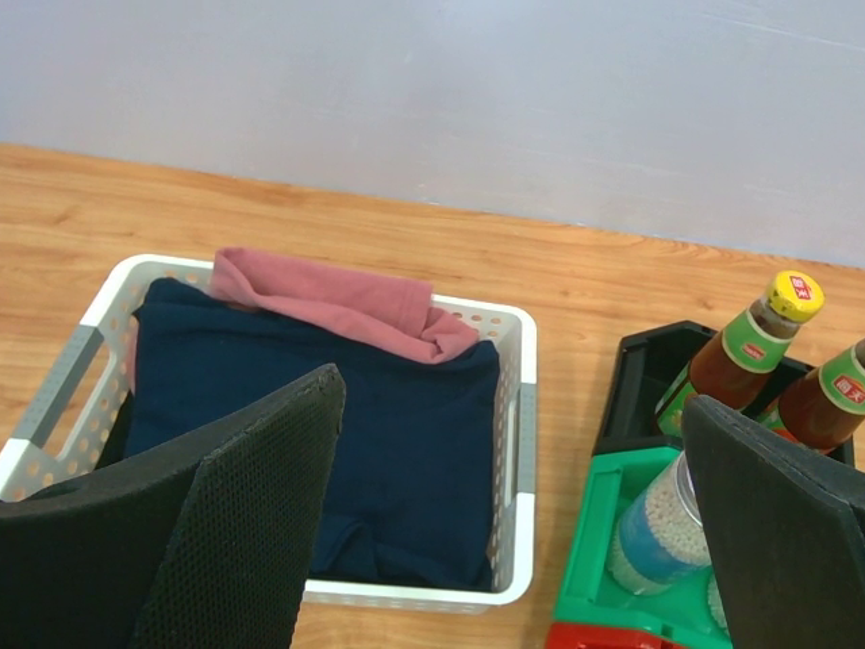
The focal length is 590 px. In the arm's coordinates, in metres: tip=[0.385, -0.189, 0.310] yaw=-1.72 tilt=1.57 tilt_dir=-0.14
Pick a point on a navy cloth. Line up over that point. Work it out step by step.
Navy cloth: at (404, 526)
Going straight down, the gripper lands: below the image
Error right in the image ≈ -0.026 m
Error up in the image ≈ 0.058 m
Image right, in the arm's axes = (cos(yaw), sin(yaw)) = (cos(-1.72), sin(-1.72)) = (-0.149, -0.989)
Image up, in the arm's axes = (-sin(yaw), cos(yaw)) = (0.989, -0.149)
Move = error right * image right + error up * image up = -0.026 * (-0.149, -0.989) + 0.058 * (0.989, -0.149) = (0.061, 0.017) m
Target = tip + move = (0.385, -0.189) + (0.061, 0.017) = (0.446, -0.172) m
Length of the move = sqrt(0.061^2 + 0.017^2) = 0.063 m
Lined up before moving (within 0.02 m)? 0.063 >= 0.02, so no
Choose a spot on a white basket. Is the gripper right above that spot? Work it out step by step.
White basket: at (27, 469)
Going straight down, the gripper lands: below the image
Error right in the image ≈ -0.238 m
Error up in the image ≈ 0.060 m
Image right, in the arm's axes = (cos(yaw), sin(yaw)) = (cos(-1.72), sin(-1.72)) = (-0.149, -0.989)
Image up, in the arm's axes = (-sin(yaw), cos(yaw)) = (0.989, -0.149)
Move = error right * image right + error up * image up = -0.238 * (-0.149, -0.989) + 0.060 * (0.989, -0.149) = (0.095, 0.226) m
Target = tip + move = (0.385, -0.189) + (0.095, 0.226) = (0.480, 0.037) m
Length of the move = sqrt(0.095^2 + 0.226^2) = 0.245 m
Lined up (within 0.02 m)? 0.245 >= 0.02, so no
